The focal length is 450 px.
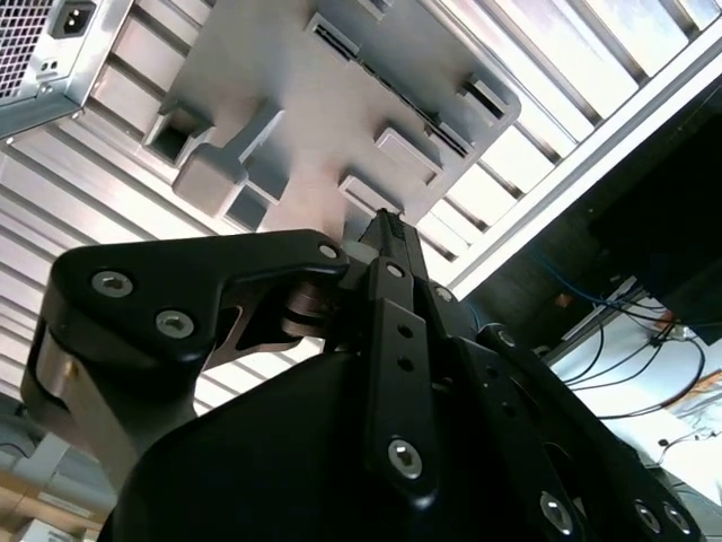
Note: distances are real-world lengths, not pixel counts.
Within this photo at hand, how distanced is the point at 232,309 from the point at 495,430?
59mm

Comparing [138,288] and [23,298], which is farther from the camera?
[23,298]

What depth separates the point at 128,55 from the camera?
325 mm

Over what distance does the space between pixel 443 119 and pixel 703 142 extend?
110.3 cm

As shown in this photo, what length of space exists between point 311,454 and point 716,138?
1.362 metres

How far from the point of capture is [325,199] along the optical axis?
0.374m

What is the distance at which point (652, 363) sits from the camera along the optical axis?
135.8 cm

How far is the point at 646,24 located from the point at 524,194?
0.142 metres

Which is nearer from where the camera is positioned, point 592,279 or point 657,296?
point 657,296

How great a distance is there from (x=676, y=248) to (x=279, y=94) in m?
1.061

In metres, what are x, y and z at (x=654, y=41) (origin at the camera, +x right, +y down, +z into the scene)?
(0.209, -0.160, 0.313)

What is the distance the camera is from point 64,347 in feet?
0.239

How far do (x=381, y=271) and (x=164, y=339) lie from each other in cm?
6.2

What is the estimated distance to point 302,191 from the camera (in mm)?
371

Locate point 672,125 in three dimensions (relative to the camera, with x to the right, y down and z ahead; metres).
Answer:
(0.797, -0.360, 1.124)

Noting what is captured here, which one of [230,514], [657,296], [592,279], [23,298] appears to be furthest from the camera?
[592,279]

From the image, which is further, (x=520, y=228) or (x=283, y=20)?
(x=520, y=228)

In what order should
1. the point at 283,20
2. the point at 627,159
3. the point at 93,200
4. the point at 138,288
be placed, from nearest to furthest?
the point at 138,288
the point at 283,20
the point at 93,200
the point at 627,159

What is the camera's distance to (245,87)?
329mm

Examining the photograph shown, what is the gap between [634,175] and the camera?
3.934 ft

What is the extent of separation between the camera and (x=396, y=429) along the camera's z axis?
69mm

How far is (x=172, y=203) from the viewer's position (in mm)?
386

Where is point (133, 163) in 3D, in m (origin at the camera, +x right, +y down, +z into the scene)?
(-0.187, -0.086, 0.367)
